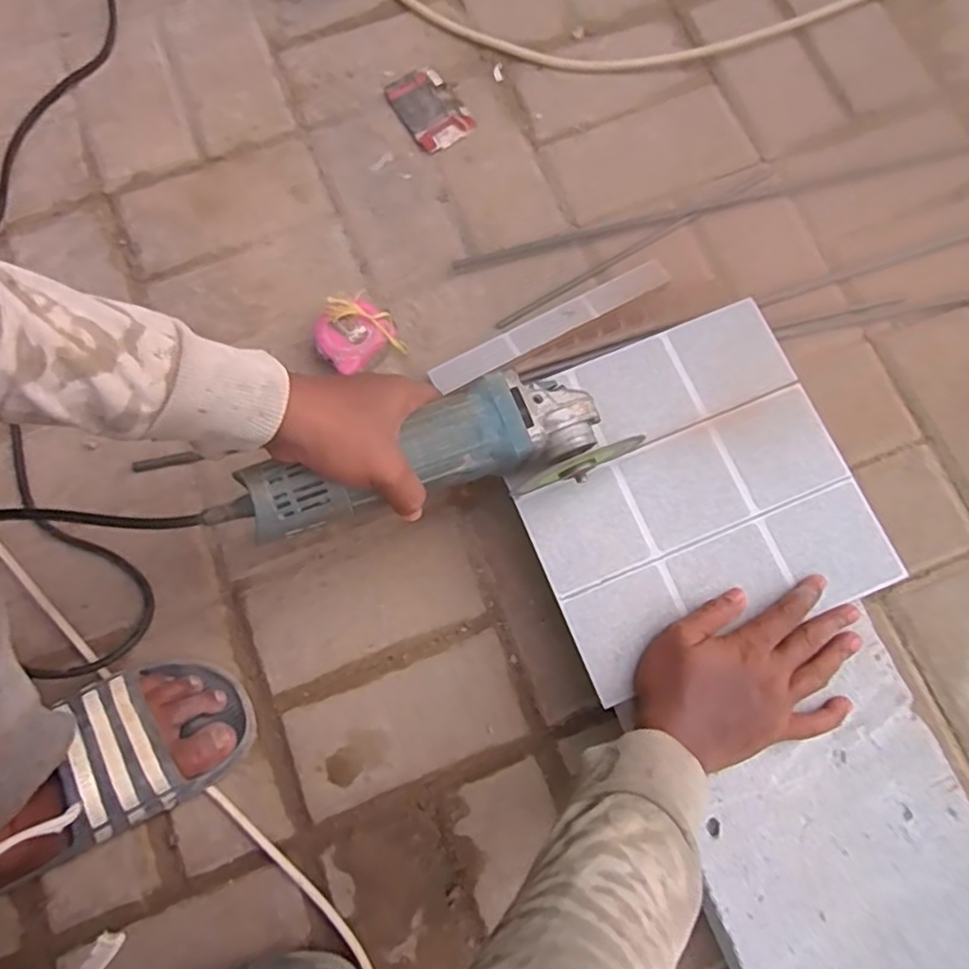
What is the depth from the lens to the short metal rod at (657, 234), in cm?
64.6
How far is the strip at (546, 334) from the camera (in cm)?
62.0
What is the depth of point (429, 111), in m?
0.69
